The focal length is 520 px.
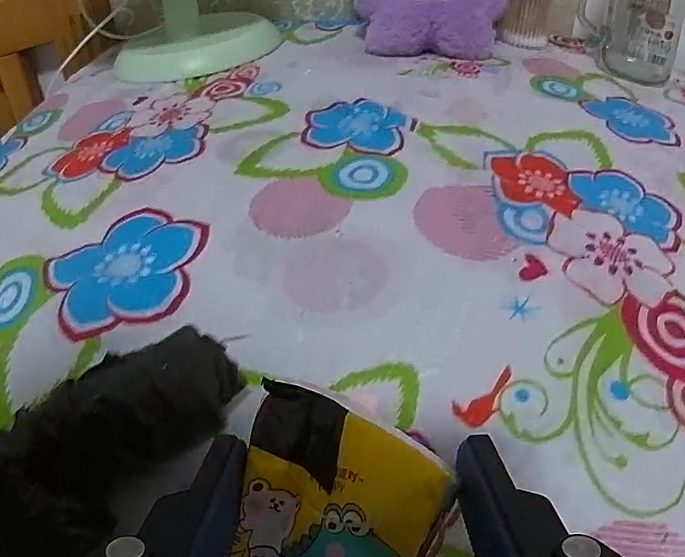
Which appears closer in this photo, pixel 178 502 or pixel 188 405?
pixel 178 502

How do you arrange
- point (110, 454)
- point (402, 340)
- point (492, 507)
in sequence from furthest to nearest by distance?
point (402, 340) > point (110, 454) > point (492, 507)

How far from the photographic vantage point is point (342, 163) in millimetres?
303

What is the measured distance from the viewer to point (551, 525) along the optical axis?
8.0 centimetres

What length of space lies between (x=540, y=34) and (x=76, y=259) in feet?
1.568

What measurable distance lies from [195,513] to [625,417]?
15.8 centimetres

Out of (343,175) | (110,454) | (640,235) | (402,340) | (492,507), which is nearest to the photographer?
(492,507)

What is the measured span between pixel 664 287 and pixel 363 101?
9.59 inches

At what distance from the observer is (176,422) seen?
0.154m

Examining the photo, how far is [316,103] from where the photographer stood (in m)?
0.370

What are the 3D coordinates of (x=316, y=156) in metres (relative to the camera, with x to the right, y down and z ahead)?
(-0.016, -0.073, 0.310)

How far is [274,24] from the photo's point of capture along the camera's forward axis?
54.7 cm

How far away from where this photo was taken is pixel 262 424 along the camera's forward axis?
11.5cm

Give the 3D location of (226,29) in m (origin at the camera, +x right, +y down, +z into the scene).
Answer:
(-0.116, -0.252, 0.476)

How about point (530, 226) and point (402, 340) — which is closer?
point (402, 340)

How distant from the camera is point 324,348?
20.1 centimetres

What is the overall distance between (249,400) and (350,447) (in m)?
0.088

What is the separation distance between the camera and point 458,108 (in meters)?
0.360

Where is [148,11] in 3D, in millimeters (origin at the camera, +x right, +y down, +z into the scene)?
(-239, -333, 556)

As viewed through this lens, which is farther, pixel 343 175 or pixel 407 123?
pixel 407 123

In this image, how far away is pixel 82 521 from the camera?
0.123m

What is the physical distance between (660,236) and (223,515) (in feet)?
0.857

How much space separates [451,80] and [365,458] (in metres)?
0.369
